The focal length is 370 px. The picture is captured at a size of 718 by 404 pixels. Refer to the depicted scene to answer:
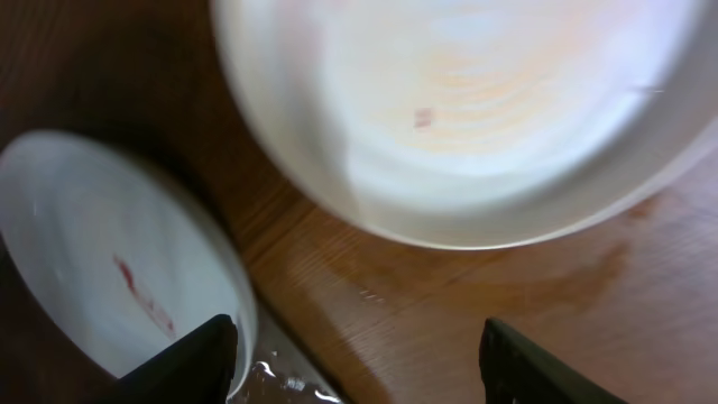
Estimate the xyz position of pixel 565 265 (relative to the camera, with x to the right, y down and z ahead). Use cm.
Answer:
(10.1, 3.1, 17.3)

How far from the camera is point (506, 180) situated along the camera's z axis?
0.164 meters

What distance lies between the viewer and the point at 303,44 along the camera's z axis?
160 mm

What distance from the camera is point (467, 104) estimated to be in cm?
15.8

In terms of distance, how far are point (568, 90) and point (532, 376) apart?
0.122m

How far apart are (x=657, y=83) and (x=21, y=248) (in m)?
0.361

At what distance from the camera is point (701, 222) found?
0.152 m

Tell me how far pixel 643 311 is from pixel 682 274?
24mm

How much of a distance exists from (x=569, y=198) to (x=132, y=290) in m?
0.259

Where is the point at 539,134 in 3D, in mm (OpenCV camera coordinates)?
(78, -28, 154)

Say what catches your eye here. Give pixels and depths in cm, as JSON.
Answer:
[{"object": "smeared plate", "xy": [113, 282], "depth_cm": 24.0}]

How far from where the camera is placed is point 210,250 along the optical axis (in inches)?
7.88

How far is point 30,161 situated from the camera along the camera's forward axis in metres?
0.202

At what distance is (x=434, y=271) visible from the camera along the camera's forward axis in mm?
192

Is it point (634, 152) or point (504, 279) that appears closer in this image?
point (634, 152)

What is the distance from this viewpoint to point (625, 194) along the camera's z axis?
148 millimetres

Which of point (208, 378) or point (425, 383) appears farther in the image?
point (425, 383)

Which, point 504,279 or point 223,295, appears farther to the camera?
point 223,295
